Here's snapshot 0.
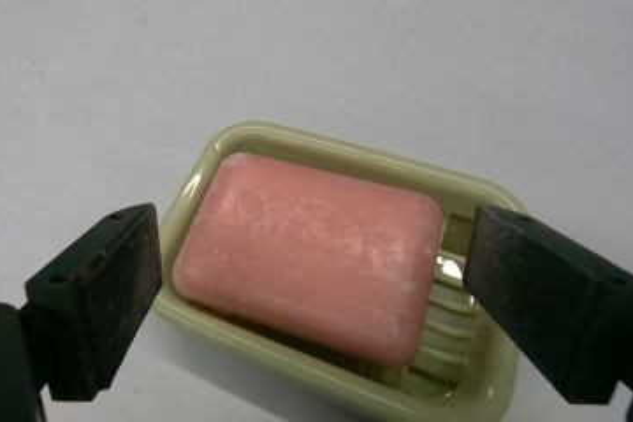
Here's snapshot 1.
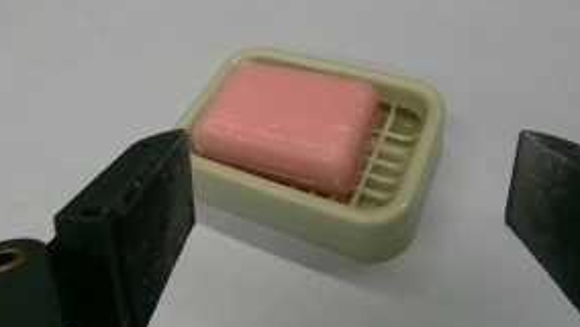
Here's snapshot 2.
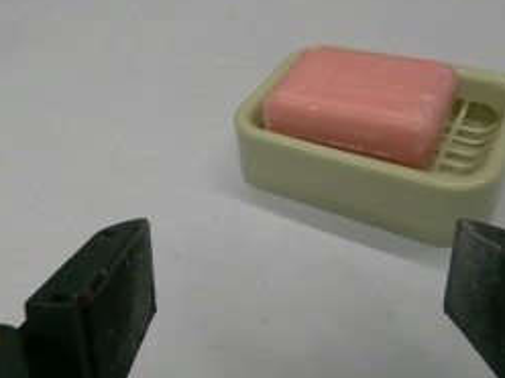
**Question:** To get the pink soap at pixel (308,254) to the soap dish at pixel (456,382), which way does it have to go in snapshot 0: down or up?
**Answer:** down

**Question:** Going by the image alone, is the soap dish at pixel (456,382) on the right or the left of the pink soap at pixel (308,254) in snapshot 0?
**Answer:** right

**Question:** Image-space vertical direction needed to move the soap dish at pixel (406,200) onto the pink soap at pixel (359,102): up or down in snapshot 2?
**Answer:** up

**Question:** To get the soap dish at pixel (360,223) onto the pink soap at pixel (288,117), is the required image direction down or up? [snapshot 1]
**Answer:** up

